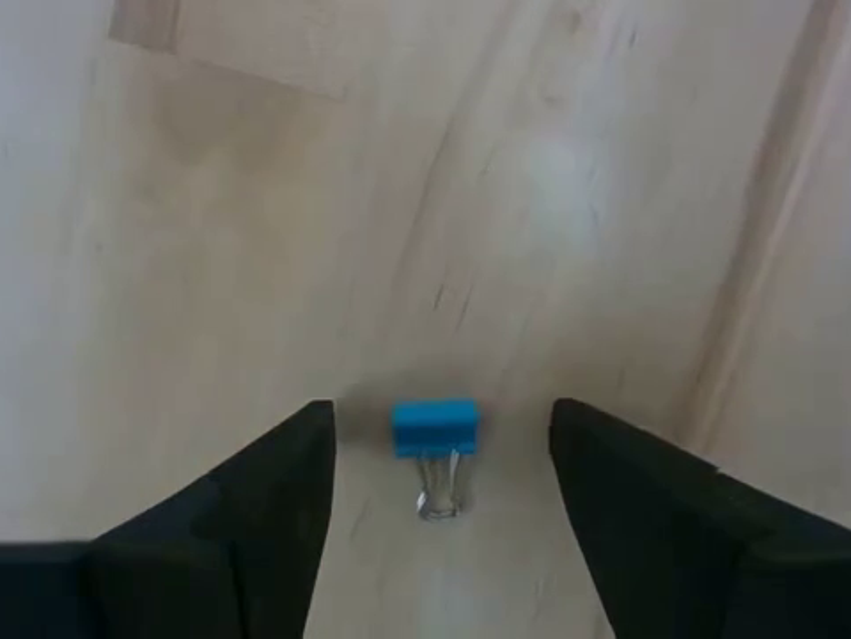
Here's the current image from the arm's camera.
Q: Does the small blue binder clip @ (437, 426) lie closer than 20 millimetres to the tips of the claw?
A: yes
